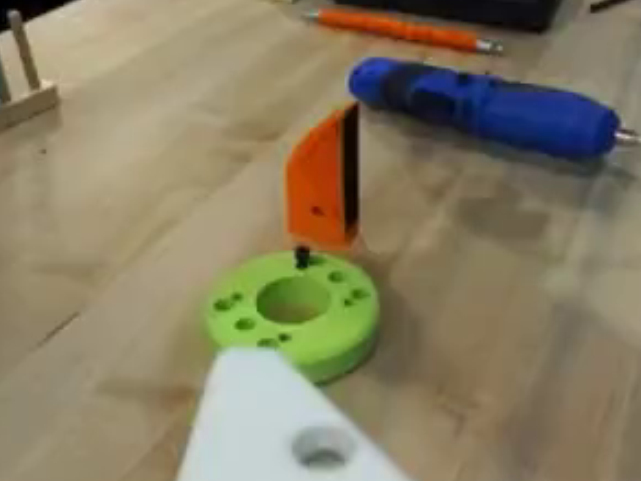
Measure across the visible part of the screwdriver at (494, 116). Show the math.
Physical size ≈ 4.2 cm
Edge pixels: (490, 138), (503, 80)
Apparent size = √((503 − 490)² + (138 − 80)²) = 59 px
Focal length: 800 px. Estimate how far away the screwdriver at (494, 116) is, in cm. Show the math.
Depth = focal length × physical size ÷ apparent size = 800 × 4.2 ÷ 59 = 56.9 cm
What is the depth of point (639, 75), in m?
0.702
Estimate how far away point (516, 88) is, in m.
0.570
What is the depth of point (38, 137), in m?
0.565
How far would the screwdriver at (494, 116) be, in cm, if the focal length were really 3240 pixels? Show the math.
Depth = focal length × physical size ÷ apparent size = 3240 × 4.2 ÷ 59 = 230.6 cm
